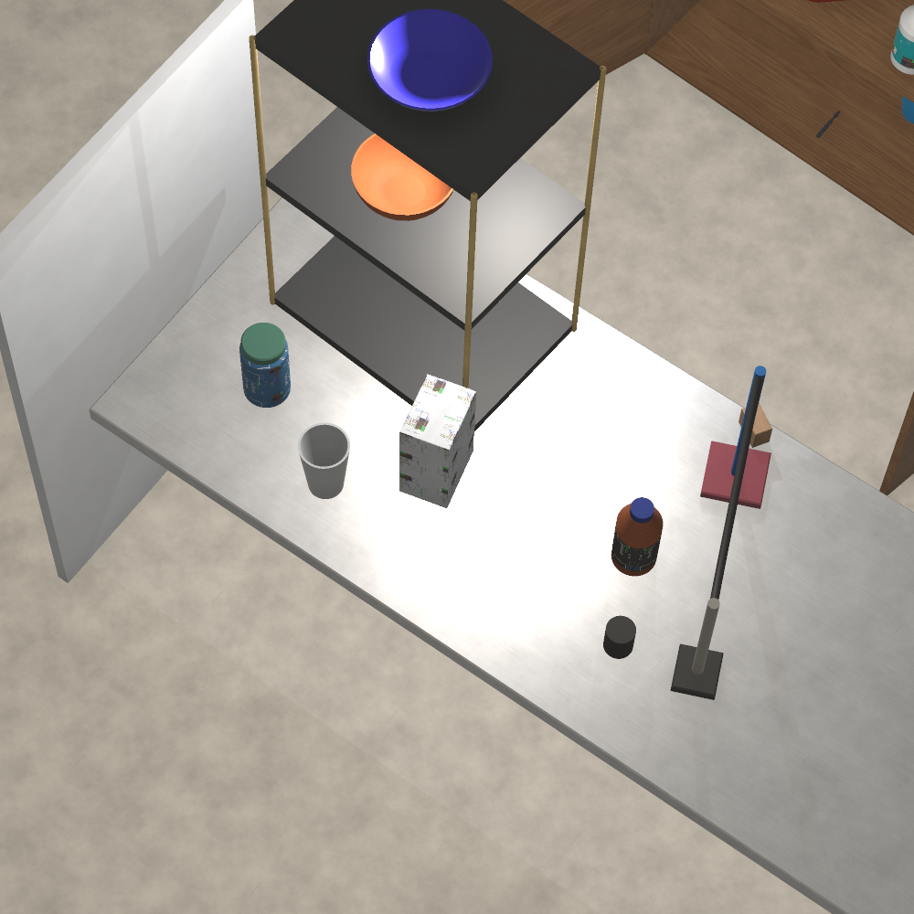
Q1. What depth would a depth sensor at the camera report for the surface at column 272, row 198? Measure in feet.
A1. 14.8

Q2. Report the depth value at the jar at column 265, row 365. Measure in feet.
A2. 11.4

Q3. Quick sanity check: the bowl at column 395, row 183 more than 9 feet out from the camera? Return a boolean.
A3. true

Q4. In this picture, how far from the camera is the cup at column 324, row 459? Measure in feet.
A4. 11.5

